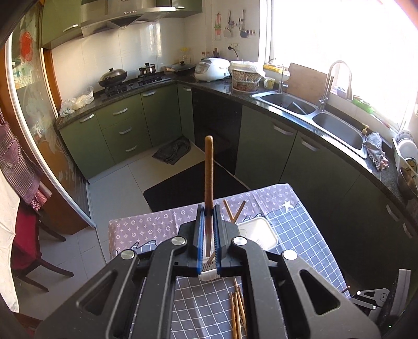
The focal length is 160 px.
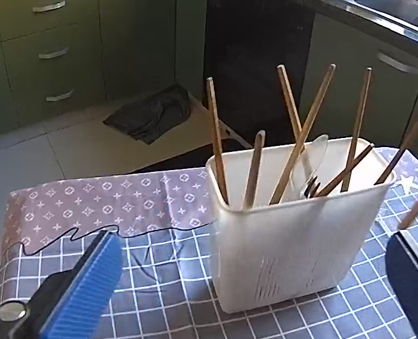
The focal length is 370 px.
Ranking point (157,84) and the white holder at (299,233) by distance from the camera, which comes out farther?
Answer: Point (157,84).
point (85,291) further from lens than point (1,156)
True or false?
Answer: false
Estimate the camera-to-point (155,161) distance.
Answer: Looks like 1.651m.
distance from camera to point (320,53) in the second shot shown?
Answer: 1.074m or so.
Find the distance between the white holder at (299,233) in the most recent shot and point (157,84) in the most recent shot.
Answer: Close to 1.811m.
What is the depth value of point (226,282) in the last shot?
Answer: 0.309m from the camera.
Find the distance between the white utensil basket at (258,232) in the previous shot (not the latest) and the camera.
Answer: Approximately 0.254m.
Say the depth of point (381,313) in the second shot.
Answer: Depth: 0.341m.
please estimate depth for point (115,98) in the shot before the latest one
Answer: Estimated at 1.165m.
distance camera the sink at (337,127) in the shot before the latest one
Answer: The camera is 0.792m from the sink at (337,127) in the shot before the latest one.
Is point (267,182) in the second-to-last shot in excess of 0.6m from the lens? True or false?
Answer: true
